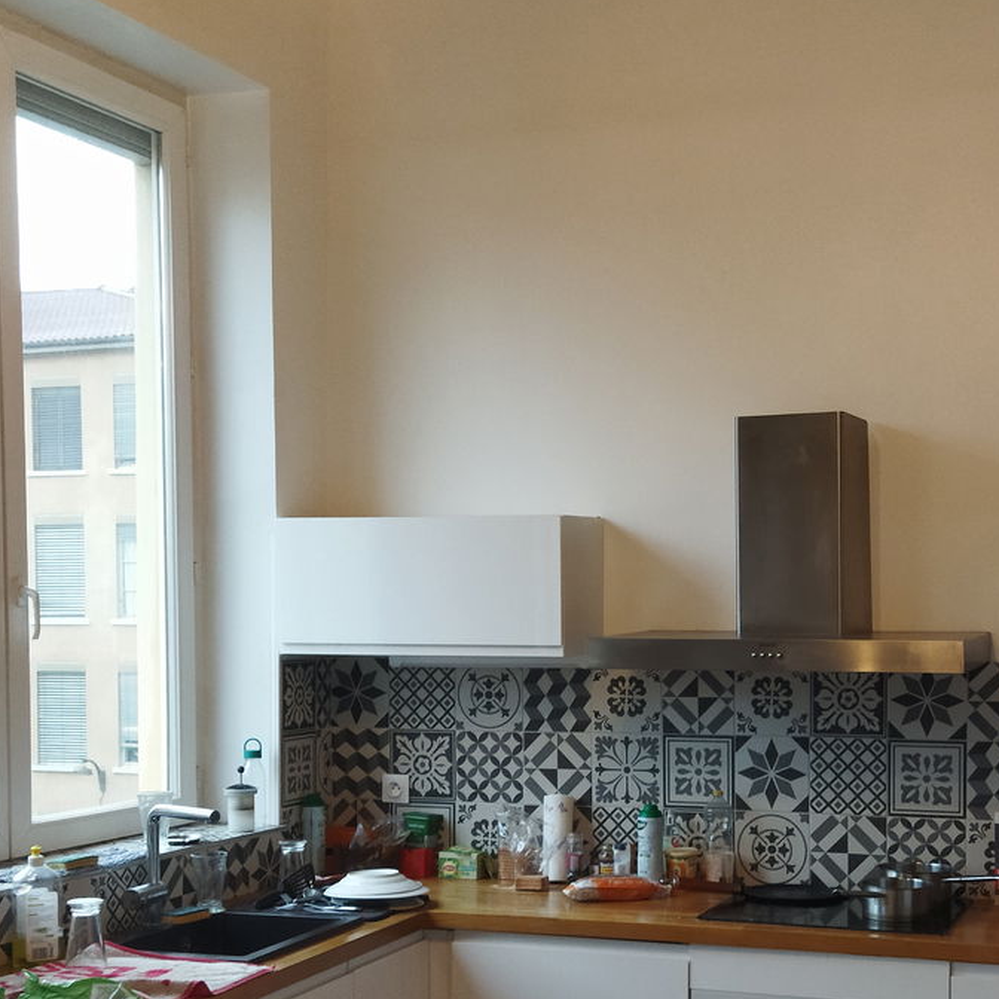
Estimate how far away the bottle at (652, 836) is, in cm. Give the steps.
Endpoints: (651, 801), (650, 880)
Actual size ≈ 20.5 cm
Size in pixels = sqrt((651 - 650)^2 + (880 - 801)^2) = 79 px
Focal length ≈ 1850 px
Distance = focal length * actual size / size in pixels = 1850 * 20.5 / 79 = 480.1 cm
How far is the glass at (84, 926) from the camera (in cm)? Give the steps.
Endpoints: (76, 897), (72, 961)
Actual size ≈ 13.4 cm
Size in pixels = sqrt((76 - 72)^2 + (961 - 897)^2) = 64 px
Distance = focal length * actual size / size in pixels = 1850 * 13.4 / 64 = 387.3 cm
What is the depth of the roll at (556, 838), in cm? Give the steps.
Endpoints: (558, 793), (558, 883)
Actual size ≈ 23.6 cm
Size in pixels = 883 - 793 = 90 px
Distance = focal length * actual size / size in pixels = 1850 * 23.6 / 90 = 485.1 cm
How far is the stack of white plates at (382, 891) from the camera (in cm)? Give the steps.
Endpoints: (324, 887), (428, 892)
Actual size ≈ 25.7 cm
Size in pixels = sqrt((428 - 324)^2 + (892 - 887)^2) = 104 px
Distance = focal length * actual size / size in pixels = 1850 * 25.7 / 104 = 457.2 cm
